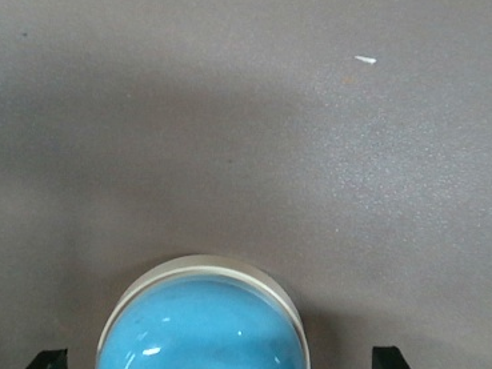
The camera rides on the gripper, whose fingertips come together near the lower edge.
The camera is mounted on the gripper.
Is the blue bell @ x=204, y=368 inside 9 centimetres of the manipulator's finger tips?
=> Yes.
